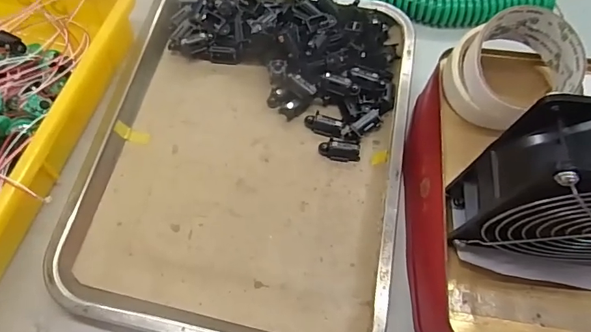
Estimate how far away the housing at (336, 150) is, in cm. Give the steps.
Endpoints: (318, 146), (359, 153)
Physical span ≈ 3.7 cm
Span in pixels = sqrt((359 - 318)^2 + (153 - 146)^2) = 42 px
Focal length ≈ 440 px
Distance from the camera = focal length * physical span / span in pixels = 440 * 3.7 / 42 = 38.8 cm
